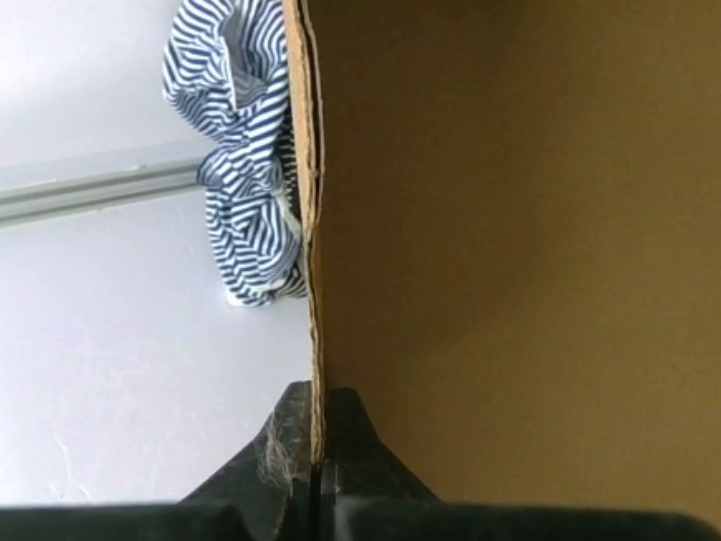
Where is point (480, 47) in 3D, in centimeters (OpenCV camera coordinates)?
(2.7, -5.1, 15.3)

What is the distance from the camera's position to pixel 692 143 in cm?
17.3

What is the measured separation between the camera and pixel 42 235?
0.756 meters

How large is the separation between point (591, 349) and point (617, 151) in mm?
50

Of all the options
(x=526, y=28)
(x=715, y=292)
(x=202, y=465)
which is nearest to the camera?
(x=526, y=28)

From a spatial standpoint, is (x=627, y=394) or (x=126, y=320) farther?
(x=126, y=320)

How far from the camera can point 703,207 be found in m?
0.176

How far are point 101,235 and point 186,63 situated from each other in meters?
0.287

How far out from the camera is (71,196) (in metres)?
0.769

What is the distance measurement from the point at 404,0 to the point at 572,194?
0.062m

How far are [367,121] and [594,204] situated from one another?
0.064m

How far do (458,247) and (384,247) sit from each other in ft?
0.066

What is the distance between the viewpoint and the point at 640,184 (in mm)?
170

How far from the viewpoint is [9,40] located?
58.9 cm

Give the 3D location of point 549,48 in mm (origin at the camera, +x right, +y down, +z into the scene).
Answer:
(44, -52, 158)

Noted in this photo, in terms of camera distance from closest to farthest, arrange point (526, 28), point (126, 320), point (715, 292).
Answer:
point (526, 28), point (715, 292), point (126, 320)

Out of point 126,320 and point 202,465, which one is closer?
point 202,465

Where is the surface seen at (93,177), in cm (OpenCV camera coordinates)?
(-32.4, -11.2, 77.6)

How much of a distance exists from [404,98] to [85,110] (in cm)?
63.9

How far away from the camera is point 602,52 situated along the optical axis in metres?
0.162

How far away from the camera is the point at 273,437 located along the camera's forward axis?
106mm

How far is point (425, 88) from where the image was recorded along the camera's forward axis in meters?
0.150

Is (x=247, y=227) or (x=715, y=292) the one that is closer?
(x=715, y=292)
